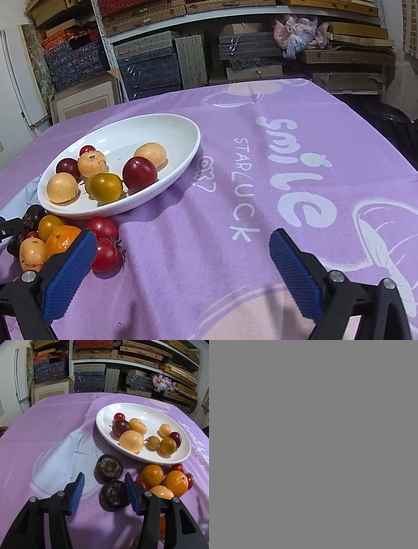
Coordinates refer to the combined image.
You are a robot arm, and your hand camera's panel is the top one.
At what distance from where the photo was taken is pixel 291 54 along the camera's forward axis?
102.9 centimetres

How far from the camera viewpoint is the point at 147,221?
0.218 meters

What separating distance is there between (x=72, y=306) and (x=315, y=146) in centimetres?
35.6

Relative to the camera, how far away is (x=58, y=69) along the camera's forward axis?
4.116 ft

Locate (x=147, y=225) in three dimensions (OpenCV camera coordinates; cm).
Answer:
(-6.4, 5.8, 21.2)

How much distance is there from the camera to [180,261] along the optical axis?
17.4 centimetres

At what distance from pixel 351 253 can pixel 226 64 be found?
4.259 feet

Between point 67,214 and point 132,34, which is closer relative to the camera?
point 67,214

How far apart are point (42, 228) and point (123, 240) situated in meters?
0.100

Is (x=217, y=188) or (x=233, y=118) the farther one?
(x=233, y=118)

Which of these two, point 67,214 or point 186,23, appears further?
point 186,23

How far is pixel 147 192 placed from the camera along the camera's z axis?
20.2 centimetres

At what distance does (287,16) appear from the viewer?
1008 mm

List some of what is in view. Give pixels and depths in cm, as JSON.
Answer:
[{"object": "white oval plate", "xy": [171, 126], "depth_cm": 35.5}, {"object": "purple cloth", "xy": [256, 186], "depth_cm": 23.6}]

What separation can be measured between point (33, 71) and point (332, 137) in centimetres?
185.4

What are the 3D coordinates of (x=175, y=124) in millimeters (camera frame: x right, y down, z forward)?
(-55, -75, 351)

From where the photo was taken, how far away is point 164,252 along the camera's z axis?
18.4 centimetres

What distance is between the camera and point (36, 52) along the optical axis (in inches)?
43.04
